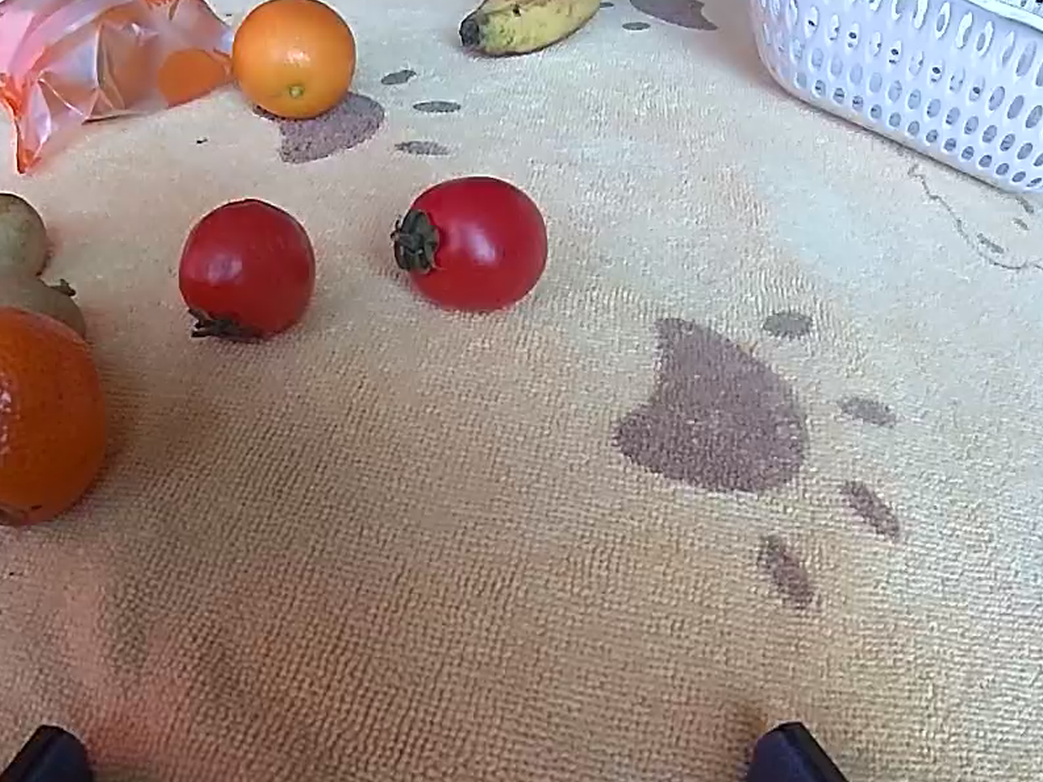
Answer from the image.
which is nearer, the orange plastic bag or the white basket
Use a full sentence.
In the depth comparison of the orange plastic bag and the white basket, the closer one is the white basket.

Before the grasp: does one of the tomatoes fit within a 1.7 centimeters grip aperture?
nope

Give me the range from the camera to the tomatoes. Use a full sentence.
From where the picture was taken, the tomatoes are about 14.9 centimeters away.

